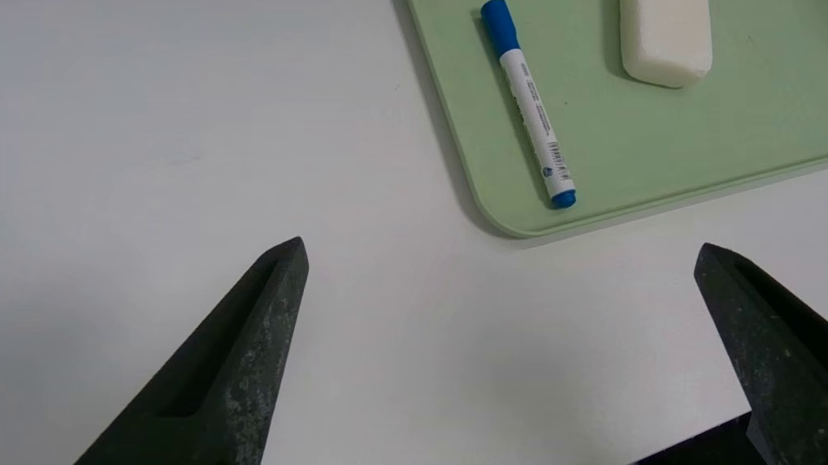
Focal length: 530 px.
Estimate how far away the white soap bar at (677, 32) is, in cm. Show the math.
Actual size ≈ 6.3 cm
Edge pixels: (621, 32), (710, 32)
Apparent size = 710 − 621 = 89 px
Distance from the camera = focal length × actual size / apparent size = 530 × 6.3 / 89 = 37.5 cm
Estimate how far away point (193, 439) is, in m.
0.07
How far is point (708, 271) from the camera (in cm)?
12.0
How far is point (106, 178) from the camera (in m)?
0.27
